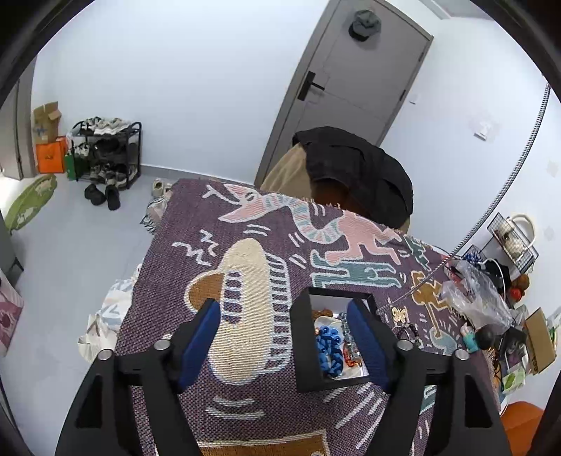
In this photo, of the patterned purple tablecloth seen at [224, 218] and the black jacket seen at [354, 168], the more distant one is the black jacket.
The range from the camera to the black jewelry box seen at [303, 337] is 224 mm.
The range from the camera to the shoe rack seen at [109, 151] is 1109 mm.
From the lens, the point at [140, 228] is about 1164 mm away.
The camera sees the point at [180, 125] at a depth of 1299 mm.
